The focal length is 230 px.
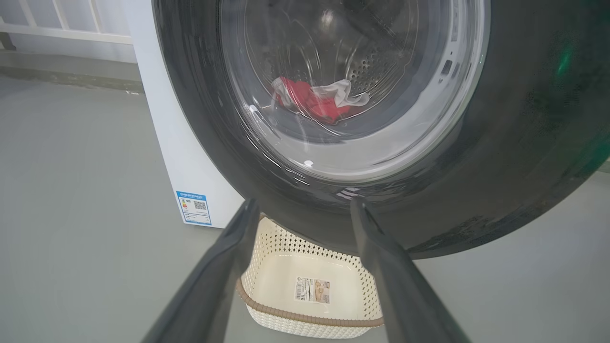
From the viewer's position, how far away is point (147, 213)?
580 millimetres

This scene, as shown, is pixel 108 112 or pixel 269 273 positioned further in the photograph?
pixel 108 112

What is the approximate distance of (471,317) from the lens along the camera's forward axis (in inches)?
21.90

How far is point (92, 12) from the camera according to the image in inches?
33.83

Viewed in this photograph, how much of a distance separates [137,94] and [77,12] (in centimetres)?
36.9

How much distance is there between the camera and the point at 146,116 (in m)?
0.876

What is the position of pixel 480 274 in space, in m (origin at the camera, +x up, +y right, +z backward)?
(-0.266, 0.508, -0.660)

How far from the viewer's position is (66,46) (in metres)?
0.963

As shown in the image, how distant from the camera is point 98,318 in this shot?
0.399m

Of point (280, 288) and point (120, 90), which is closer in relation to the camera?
point (280, 288)

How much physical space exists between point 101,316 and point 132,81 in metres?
0.930

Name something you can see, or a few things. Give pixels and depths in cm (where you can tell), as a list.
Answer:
- white railing (57, 32): 89.1 cm
- clothes (320, 97)

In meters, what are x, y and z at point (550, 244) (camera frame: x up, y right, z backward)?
(-0.228, 0.917, -0.826)

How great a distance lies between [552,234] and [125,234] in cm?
142.9

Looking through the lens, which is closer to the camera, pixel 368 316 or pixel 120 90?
pixel 368 316

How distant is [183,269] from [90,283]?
0.553 ft

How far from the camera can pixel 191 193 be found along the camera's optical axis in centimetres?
49.9

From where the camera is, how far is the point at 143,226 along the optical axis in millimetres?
552
